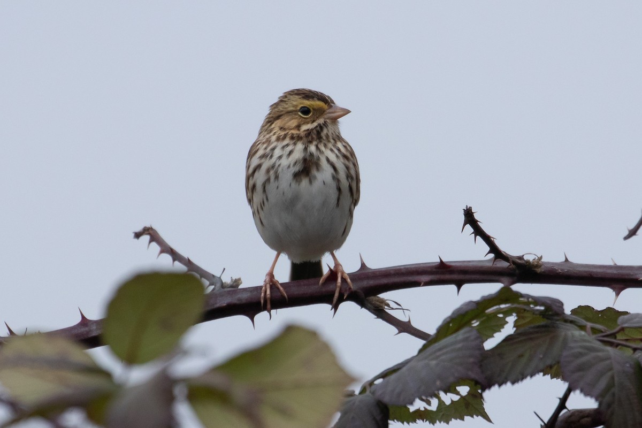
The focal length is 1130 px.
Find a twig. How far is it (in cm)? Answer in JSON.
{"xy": [183, 259], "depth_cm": 55.2}
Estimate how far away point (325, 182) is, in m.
0.814
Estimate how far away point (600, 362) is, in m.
0.408
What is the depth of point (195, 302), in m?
0.314
